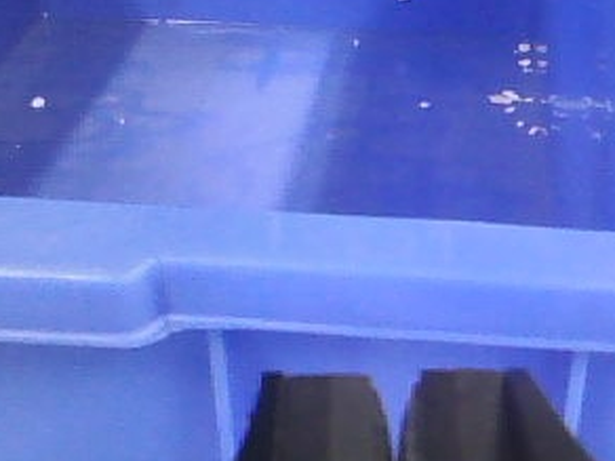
The photo places the point at <154, 137> at a depth of 53.6cm.
Checking the point at <34, 83> against the point at <369, 422>, the one with less depth is the point at <369, 422>.
The range from the camera to the point at <557, 49> is 53.9cm.
The distance separating the point at <163, 417> and the point at <557, 49> is roughly 38.3cm.
The scene depth at the point at <333, 390> is 11.1cm.
The point at <407, 365> sits 19.8cm from the camera.
From the point at <369, 422> to the point at <407, 365> it is 9.6cm.
The straight-line distance between the point at <34, 83> and the point at <333, 390> is 50.9cm.
